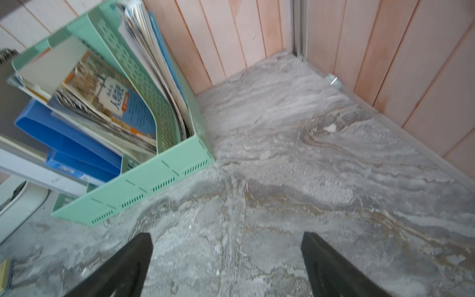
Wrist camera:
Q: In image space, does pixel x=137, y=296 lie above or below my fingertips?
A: Pixel x=137, y=296 appears below the fingertips in the photo.
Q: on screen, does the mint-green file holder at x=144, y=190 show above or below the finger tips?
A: In the shot, the mint-green file holder at x=144, y=190 is above the finger tips.
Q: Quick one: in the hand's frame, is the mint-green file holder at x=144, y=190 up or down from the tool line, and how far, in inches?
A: In the tool frame, the vertical correction needed to align with the mint-green file holder at x=144, y=190 is 6.0 in down.
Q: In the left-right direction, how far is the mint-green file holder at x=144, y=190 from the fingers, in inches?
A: For the mint-green file holder at x=144, y=190: 7.2 in left.
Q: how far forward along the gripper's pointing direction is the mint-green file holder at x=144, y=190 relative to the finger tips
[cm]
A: Looks like 21.8 cm.
